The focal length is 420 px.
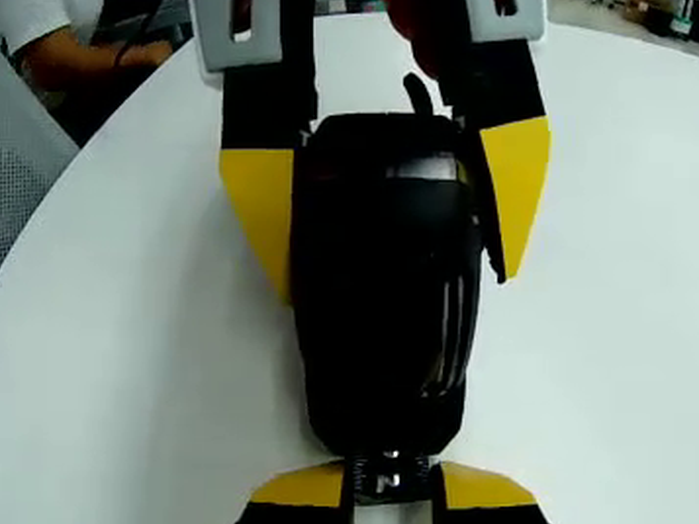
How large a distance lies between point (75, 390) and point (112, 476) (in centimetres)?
4.7

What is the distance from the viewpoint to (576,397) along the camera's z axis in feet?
0.43

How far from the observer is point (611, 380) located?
0.437 ft

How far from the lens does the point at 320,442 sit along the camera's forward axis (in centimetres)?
13.3

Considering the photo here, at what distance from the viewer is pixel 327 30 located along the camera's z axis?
1.384 feet

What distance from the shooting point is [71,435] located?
0.451ft

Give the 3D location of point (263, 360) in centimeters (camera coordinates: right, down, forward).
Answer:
(-3.4, 3.8, 15.7)

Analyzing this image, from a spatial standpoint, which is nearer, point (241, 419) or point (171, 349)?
point (241, 419)

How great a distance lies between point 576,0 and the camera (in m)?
3.30

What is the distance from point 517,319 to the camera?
157mm

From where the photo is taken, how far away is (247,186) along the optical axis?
0.11 m

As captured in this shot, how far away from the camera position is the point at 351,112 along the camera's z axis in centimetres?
28.0

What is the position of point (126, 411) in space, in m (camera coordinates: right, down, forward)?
(-0.093, 0.060, 0.145)

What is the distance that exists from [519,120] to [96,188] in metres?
0.27

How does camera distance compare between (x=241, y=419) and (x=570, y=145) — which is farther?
(x=570, y=145)

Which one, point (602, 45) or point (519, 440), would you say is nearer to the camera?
point (519, 440)

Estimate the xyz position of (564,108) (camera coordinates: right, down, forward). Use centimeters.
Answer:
(16.2, -12.0, 27.2)

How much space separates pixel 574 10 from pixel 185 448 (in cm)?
435.1

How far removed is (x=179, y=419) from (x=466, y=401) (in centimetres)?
10.8

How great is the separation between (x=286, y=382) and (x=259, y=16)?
122mm

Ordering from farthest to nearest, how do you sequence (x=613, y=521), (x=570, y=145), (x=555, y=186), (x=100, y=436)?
(x=570, y=145)
(x=555, y=186)
(x=100, y=436)
(x=613, y=521)

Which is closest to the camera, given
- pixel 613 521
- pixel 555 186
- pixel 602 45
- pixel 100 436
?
pixel 613 521
